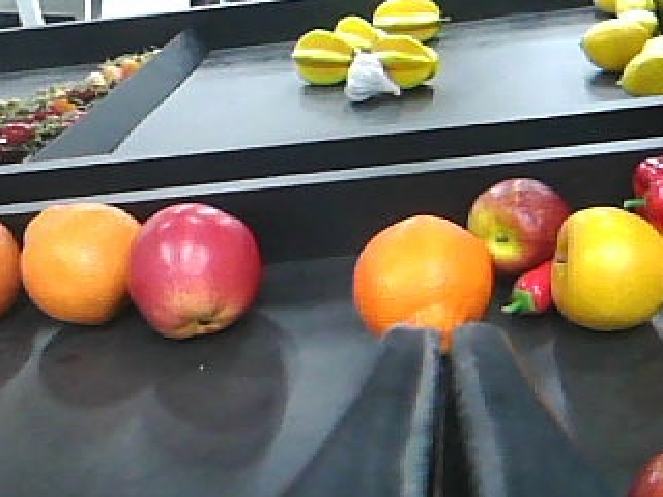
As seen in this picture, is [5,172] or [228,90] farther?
[228,90]

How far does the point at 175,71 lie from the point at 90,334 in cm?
74.7

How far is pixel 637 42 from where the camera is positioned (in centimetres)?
117.6

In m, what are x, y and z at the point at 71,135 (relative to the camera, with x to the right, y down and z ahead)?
(-0.291, -0.129, 1.190)

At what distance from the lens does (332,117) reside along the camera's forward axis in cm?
123.4

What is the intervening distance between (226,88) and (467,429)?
137.3cm

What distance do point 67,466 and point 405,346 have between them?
0.593 meters

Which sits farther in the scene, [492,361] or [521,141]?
[521,141]

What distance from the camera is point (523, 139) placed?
921mm

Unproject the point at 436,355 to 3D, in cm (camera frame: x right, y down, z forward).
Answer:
(1.1, 1.1, 10.8)

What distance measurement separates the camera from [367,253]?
705 millimetres

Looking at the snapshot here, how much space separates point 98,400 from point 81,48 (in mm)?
1069

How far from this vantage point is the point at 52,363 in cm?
79.5

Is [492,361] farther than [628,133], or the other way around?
[628,133]

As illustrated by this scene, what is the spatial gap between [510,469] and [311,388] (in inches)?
24.34

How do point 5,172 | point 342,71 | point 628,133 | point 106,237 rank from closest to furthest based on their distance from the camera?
point 106,237 → point 628,133 → point 5,172 → point 342,71

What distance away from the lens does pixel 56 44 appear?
1.688 m

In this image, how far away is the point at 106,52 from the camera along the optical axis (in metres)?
1.678

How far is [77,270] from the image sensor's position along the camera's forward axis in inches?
31.45

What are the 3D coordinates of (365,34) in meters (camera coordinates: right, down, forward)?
(0.045, -0.293, 1.379)

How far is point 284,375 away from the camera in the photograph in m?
0.718

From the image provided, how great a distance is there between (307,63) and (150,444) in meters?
0.776

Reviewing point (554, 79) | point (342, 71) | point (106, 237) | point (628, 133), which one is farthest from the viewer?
point (342, 71)
